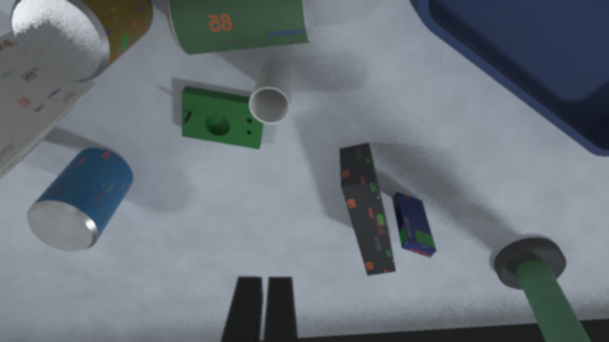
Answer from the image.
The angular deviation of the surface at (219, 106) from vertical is 90 degrees.
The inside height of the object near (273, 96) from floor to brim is 66 millimeters.
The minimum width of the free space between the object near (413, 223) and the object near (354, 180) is 12 millimeters.
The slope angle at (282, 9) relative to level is 11 degrees.
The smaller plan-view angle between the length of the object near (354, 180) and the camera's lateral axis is 74 degrees.
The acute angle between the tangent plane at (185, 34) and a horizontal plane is 11 degrees.
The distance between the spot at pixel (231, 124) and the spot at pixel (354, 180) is 150 millimeters.
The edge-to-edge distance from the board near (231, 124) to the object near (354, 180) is 93 millimeters.
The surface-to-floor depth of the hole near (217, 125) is 12 millimeters.
